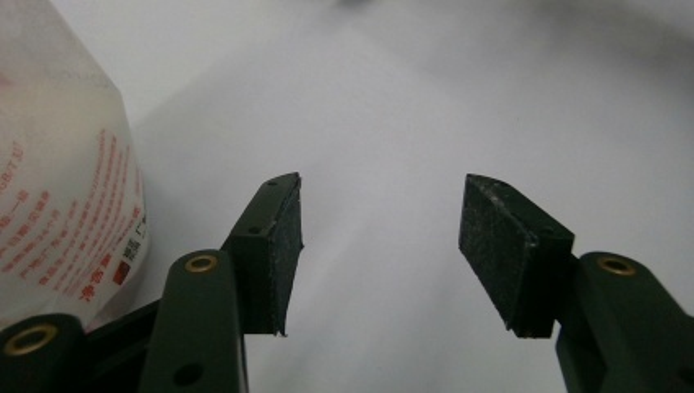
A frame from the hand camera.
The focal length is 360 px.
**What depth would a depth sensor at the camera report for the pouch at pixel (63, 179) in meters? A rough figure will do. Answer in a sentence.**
I'd say 0.09m.

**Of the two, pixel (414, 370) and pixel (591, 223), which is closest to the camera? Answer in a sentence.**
Pixel (414, 370) sits closer.

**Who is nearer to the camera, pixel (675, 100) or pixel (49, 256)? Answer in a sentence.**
Pixel (49, 256) sits closer.

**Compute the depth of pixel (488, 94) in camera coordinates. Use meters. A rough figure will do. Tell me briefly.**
Somewhere near 0.24m.

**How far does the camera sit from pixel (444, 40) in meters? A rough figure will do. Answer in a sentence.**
That's 0.26m.

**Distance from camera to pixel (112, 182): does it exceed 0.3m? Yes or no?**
No.

